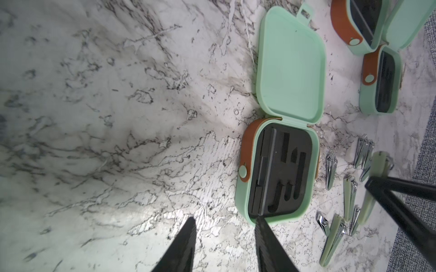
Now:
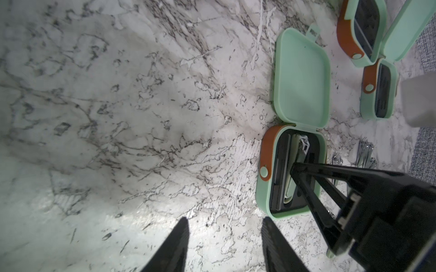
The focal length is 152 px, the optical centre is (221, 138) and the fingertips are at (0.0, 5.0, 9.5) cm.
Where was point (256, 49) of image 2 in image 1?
[228, 31]
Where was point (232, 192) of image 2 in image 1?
[201, 199]
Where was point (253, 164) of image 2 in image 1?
[227, 166]
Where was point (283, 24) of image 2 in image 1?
[263, 1]
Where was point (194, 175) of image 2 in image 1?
[149, 180]
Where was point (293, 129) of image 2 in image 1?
[278, 124]
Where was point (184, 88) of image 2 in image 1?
[130, 75]
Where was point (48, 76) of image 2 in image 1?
out of view
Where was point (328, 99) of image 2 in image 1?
[323, 90]
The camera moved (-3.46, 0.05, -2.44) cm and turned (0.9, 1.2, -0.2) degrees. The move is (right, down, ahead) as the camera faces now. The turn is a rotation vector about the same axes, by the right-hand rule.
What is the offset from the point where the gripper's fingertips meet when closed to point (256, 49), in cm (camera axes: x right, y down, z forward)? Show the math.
Same point in image 1: (228, 31)
Lens distortion: small
Corrected for the turn = (228, 31) rotated by (-0.9, -1.2, 0.2) degrees = (225, 35)
Disparity in x = 225 - 256 = -31 px
Pixels from centre = 225 - 221 = 4 px
Depth = (focal length * move right - pixels from centre * move ahead) / disparity = (152 * (-3.46) - 4 * (-2.44)) / (-31) = (-525.92 - (-9.76)) / (-31) = -516.16 / (-31) = 16.7 cm
Right of the camera ~ 3.8 cm
Down from the camera ~ -9.2 cm
From the fingertips = (right, down, depth) - fingertips = (3.8, -9.2, 16.7) - (0.0, 5.0, 9.5) = (3.8, -14.2, 7.2) cm
Between the fingers? no
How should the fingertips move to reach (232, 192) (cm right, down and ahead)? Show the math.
Same point in image 1: (201, 199)
Lens distortion: small
Corrected for the turn = (201, 199) rotated by (-0.9, -1.2, 0.2) degrees = (197, 202)
Disparity in x = 197 - 232 = -35 px
Pixels from centre = 197 - 221 = -24 px
Depth = (focal length * move right - pixels from centre * move ahead) / disparity = (152 * (-3.46) - (-24) * (-2.44)) / (-35) = (-525.92 - 58.56) / (-35) = -584.48 / (-35) = 16.7 cm
Right of the camera ~ 1.1 cm
Down from the camera ~ 5.5 cm
From the fingertips = (right, down, depth) - fingertips = (1.1, 5.5, 16.7) - (0.0, 5.0, 9.5) = (1.1, 0.5, 7.2) cm
Between the fingers? no
